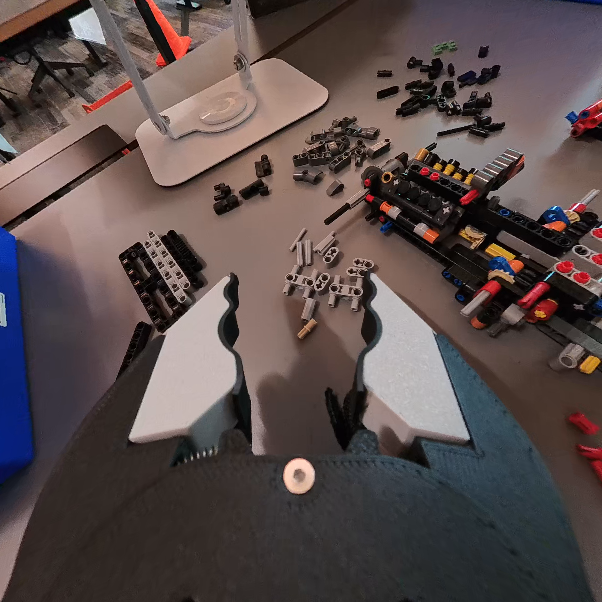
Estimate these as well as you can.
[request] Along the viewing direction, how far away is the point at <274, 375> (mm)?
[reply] That's 167 millimeters.
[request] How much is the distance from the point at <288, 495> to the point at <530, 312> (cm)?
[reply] Approximately 15.4 centimeters.
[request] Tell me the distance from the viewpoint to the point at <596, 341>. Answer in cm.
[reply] Its depth is about 13.1 centimeters.
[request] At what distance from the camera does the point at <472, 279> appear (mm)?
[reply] 157 millimeters.
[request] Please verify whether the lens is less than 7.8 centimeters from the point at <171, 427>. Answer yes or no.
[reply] yes
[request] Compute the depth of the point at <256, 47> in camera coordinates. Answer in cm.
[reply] Roughly 39.5 centimeters from the viewpoint.
